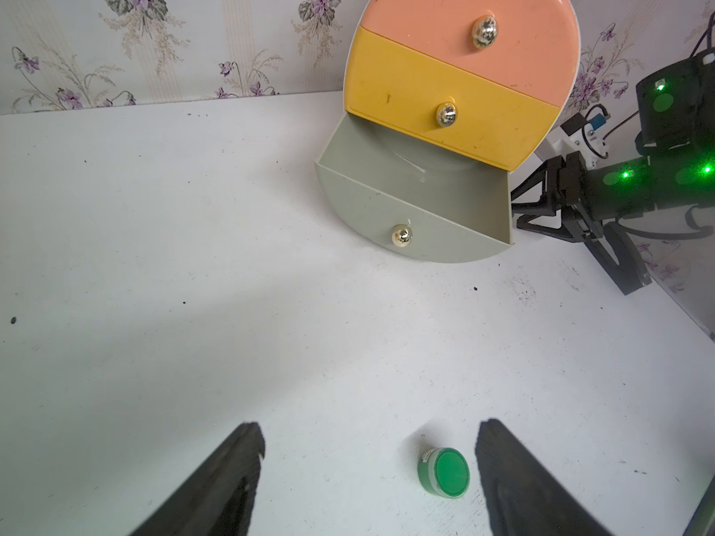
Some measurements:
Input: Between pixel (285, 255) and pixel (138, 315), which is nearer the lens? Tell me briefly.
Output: Pixel (138, 315) is the nearer one.
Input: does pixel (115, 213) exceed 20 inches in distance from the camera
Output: no
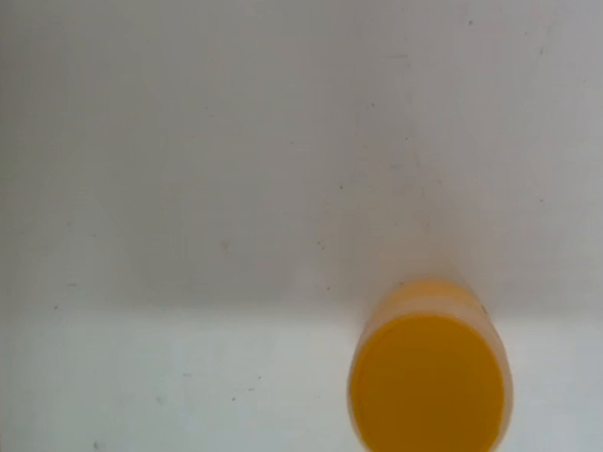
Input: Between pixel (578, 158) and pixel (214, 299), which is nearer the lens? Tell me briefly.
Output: Pixel (578, 158) is the nearer one.
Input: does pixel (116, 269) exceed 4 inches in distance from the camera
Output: yes
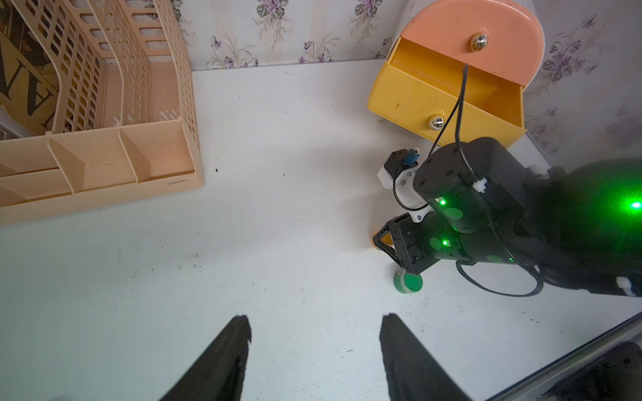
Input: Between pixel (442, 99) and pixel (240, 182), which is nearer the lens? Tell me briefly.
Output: Pixel (442, 99) is the nearer one.
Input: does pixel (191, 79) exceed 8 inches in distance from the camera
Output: yes
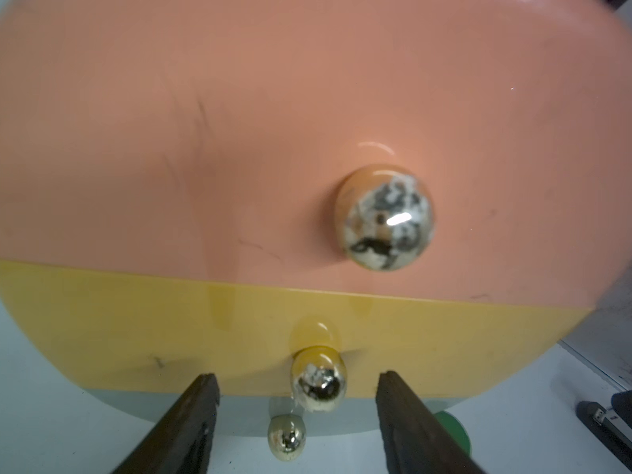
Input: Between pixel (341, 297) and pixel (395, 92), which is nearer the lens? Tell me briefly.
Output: Pixel (395, 92) is the nearer one.
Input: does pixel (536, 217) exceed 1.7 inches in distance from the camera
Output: yes
